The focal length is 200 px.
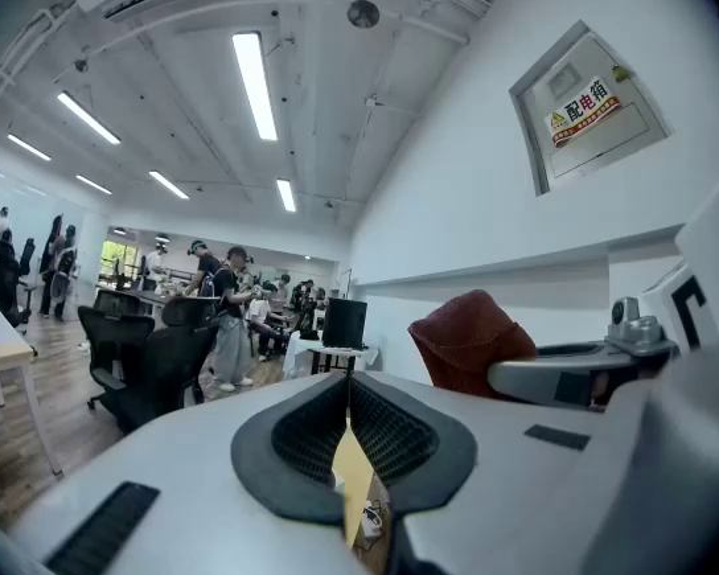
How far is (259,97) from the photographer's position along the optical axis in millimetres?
1211

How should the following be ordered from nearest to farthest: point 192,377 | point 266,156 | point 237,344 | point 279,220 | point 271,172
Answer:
1. point 192,377
2. point 237,344
3. point 266,156
4. point 271,172
5. point 279,220

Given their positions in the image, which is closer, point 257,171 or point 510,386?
point 510,386

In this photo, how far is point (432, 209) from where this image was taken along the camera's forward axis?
1.292 m

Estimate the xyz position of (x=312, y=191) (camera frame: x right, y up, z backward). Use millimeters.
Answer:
(-967, 2014, -3806)

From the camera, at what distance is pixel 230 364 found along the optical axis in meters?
2.005

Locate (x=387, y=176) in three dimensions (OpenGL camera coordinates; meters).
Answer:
(0.426, 1.592, -2.617)

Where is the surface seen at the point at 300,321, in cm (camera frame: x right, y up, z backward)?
(-99.3, -59.4, -329.0)

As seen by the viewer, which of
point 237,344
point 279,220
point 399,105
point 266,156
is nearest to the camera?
point 399,105

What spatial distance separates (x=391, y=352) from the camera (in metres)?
1.925

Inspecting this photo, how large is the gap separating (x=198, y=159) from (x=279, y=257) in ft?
9.713

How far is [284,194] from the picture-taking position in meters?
3.269

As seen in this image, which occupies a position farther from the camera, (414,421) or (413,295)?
(413,295)

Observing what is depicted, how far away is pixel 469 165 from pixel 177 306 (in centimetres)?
164.1

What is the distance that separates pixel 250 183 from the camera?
367.0 cm

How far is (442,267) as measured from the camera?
1.108 metres

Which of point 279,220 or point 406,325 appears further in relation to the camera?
point 279,220

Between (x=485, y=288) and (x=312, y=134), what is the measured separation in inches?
113.05

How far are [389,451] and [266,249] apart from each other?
5324 millimetres

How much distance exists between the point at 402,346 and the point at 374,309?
3.430 ft

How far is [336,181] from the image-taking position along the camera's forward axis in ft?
11.199

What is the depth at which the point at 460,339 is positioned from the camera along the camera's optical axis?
15.1 centimetres

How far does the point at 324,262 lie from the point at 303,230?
3.289 feet
